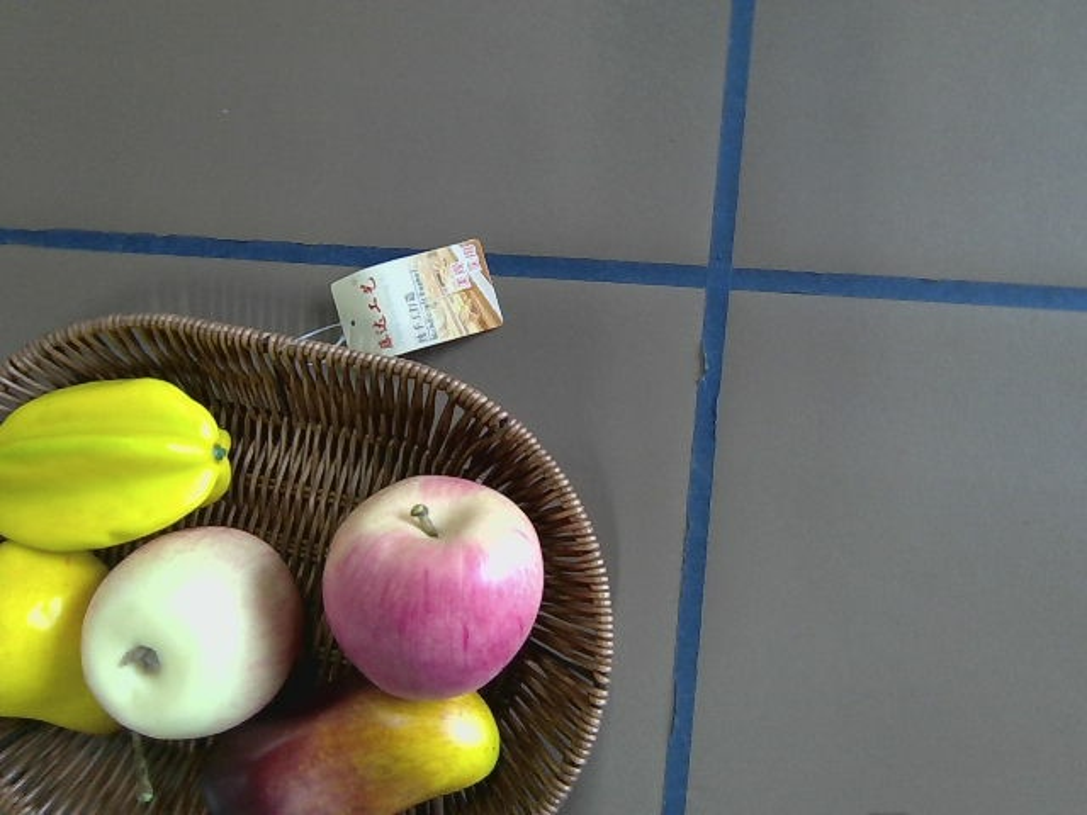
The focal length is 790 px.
Operator: If this photo were printed on thin paper and viewed through the back against a light, would the pink-and-yellow apple @ <194, 620> appear to the right or left of the pink apple @ <435, 561>?
Robot: right
Operator: Keeping the pink apple @ <435, 561> visible while masking the pink-and-yellow apple @ <194, 620>, from which side of the image should a card slide in: right or left?
Robot: left
